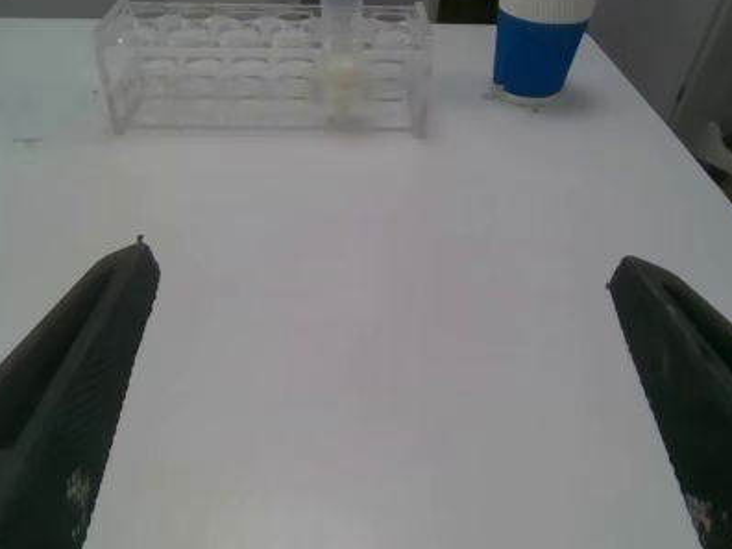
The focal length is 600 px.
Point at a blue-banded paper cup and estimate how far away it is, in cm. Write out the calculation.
Location: (546, 15)
Endpoints: (497, 17), (576, 49)
Span in the image = sqrt((576 - 497)**2 + (49 - 17)**2) = 85 px
Actual span ~ 6.6 cm
Depth = focal length * actual span / span in the image = 600 * 6.6 / 85 = 46.6 cm
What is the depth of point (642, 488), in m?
0.24
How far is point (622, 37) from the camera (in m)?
1.48
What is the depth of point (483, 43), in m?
0.59
